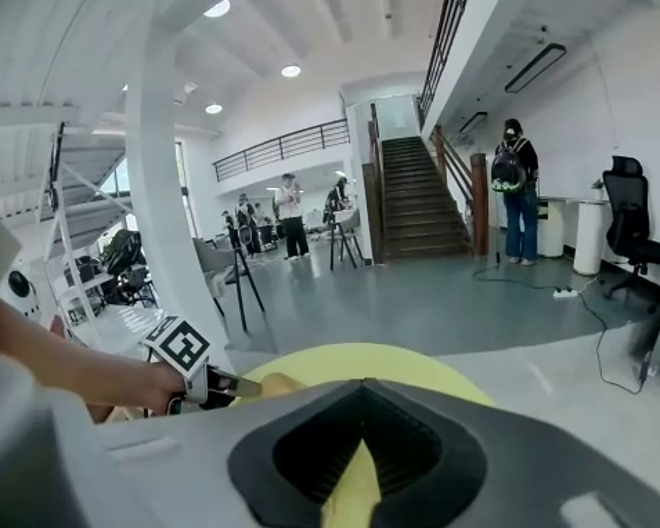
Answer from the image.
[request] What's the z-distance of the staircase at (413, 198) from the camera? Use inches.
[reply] 130.7in.
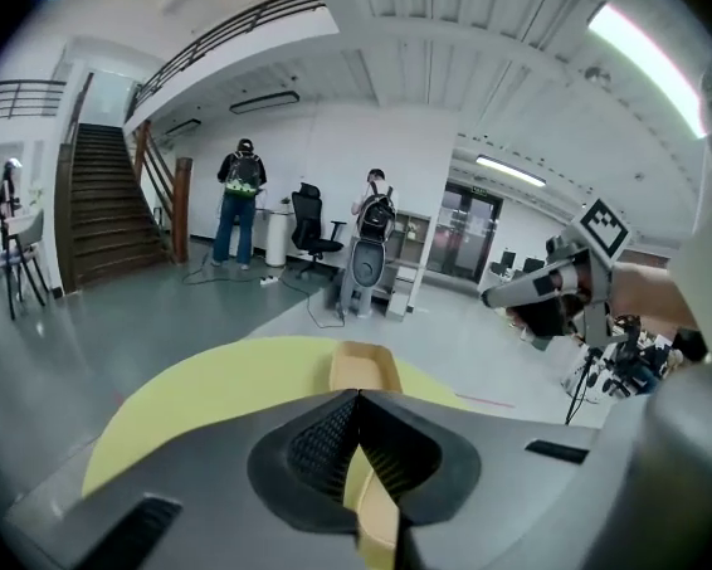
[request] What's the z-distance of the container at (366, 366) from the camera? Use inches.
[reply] 14.7in.
